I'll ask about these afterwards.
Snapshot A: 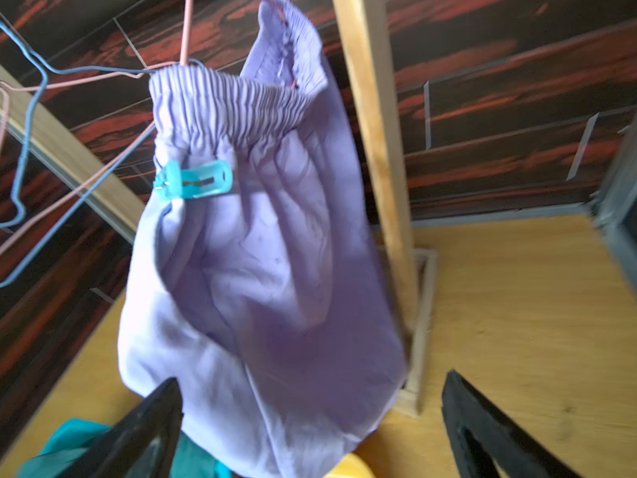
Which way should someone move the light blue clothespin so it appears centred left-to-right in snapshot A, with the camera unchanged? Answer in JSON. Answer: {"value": "right"}
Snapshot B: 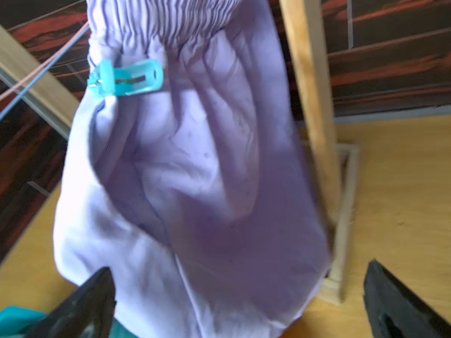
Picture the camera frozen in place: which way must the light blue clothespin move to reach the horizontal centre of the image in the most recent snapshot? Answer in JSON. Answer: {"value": "right"}
